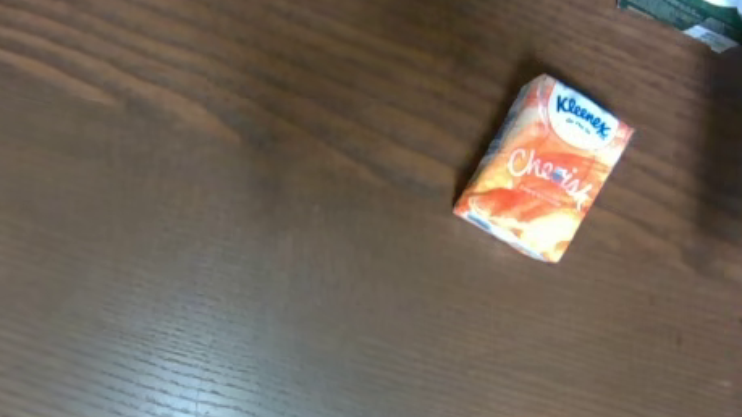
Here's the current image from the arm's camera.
<question>Quick one: is the orange tissue pack under 0.04 meters wide? Write 1 for yes and 0 for no.</question>
<answer>0</answer>
